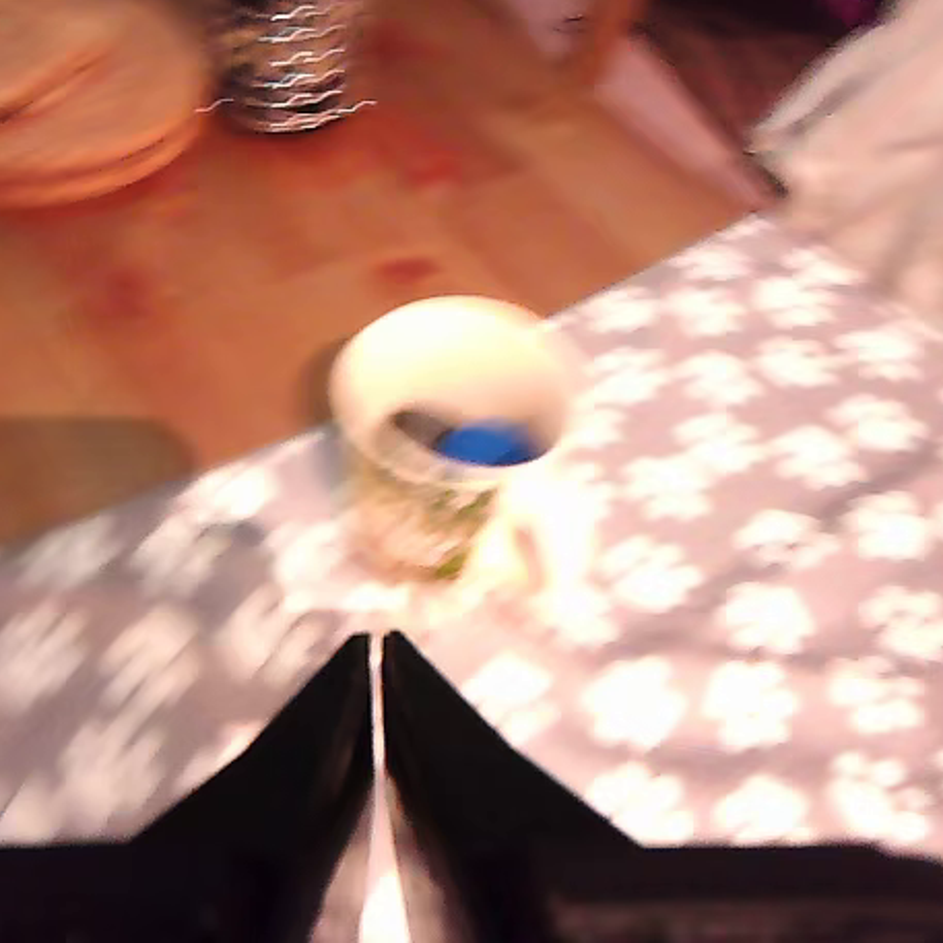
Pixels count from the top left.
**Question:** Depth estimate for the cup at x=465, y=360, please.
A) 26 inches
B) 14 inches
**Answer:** B

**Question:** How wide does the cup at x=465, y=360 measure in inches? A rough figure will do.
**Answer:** 3 inches

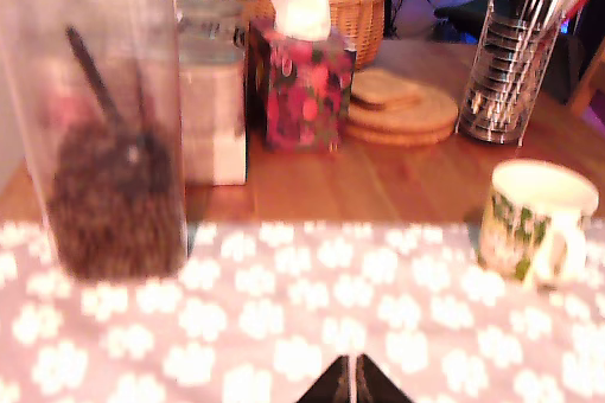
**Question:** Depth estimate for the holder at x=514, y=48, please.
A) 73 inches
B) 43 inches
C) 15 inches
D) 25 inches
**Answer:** D

